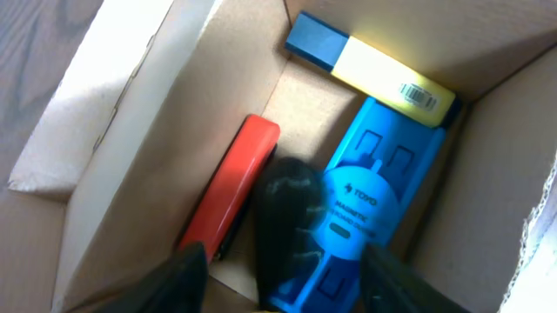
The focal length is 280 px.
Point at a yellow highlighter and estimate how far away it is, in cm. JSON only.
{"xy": [354, 62], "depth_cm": 16.8}
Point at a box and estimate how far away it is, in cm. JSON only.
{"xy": [215, 73], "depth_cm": 13.9}
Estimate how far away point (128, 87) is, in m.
0.222
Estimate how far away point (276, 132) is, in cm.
18.4
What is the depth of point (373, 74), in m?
0.169
